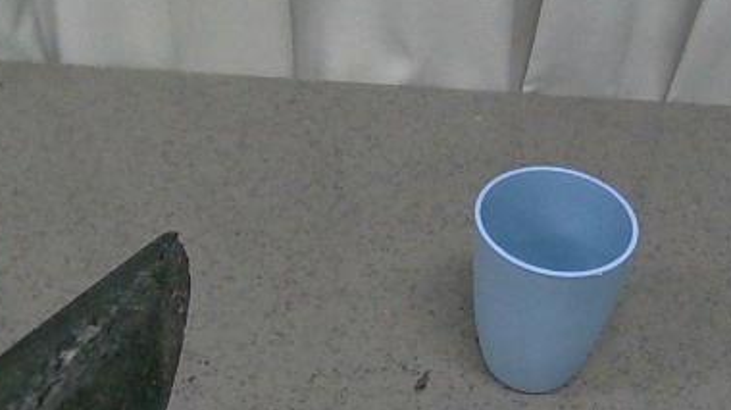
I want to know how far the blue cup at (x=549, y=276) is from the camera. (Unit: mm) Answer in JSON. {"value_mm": 343}
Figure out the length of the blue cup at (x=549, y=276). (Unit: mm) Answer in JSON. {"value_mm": 115}
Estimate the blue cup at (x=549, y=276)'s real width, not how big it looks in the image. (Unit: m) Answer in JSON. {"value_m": 0.07}
